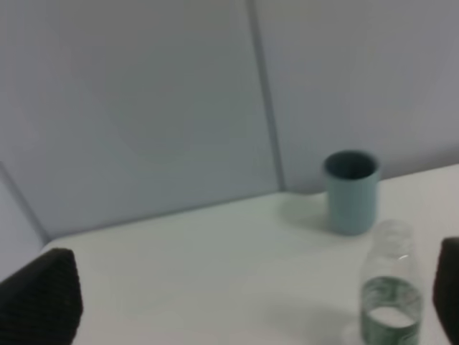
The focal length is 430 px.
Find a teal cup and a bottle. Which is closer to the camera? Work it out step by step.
Teal cup: at (351, 172), depth ~ 60.7 cm
Bottle: at (391, 292), depth ~ 37.7 cm
Comparison: 37.7 < 60.7
Closer to the camera: bottle
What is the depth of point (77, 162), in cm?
65.2
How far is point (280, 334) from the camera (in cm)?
48.7
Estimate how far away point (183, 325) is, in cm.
51.7
